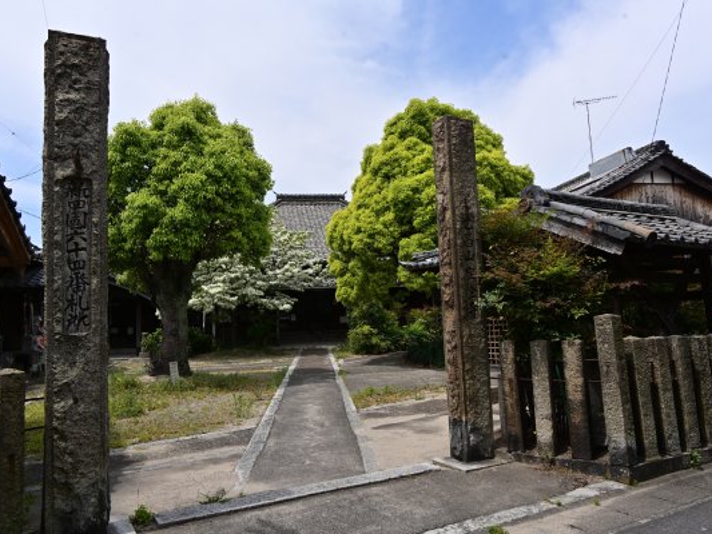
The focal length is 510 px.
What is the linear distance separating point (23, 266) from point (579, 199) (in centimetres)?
972

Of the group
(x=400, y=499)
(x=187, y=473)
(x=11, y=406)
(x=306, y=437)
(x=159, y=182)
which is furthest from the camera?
(x=159, y=182)

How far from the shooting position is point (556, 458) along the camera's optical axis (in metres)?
6.02

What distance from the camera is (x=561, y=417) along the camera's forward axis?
651cm

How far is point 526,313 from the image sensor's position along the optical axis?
638 cm

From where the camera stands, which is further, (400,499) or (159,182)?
(159,182)

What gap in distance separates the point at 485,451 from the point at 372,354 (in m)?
15.9

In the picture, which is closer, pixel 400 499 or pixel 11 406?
pixel 11 406

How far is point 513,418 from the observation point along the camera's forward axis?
6.51 metres

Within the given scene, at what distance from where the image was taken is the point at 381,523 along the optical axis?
464cm

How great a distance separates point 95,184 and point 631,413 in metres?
5.83

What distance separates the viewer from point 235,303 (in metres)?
23.0

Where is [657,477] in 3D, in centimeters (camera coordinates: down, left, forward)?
(230, -329, 568)

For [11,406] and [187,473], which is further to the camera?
[187,473]

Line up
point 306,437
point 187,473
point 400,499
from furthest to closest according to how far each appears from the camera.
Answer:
point 306,437 > point 187,473 > point 400,499

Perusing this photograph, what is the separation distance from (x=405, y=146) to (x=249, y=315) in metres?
12.9

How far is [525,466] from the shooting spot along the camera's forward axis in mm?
6180

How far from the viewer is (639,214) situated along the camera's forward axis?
33.2 ft

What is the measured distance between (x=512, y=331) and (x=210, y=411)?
6.87 meters

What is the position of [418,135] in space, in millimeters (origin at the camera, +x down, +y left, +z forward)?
(-4995, -2376, 19511)

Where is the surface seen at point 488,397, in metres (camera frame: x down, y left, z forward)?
(1.60, -1.62, 6.33)

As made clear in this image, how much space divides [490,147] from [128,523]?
680 inches

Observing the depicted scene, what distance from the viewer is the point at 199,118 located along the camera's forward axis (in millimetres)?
15901
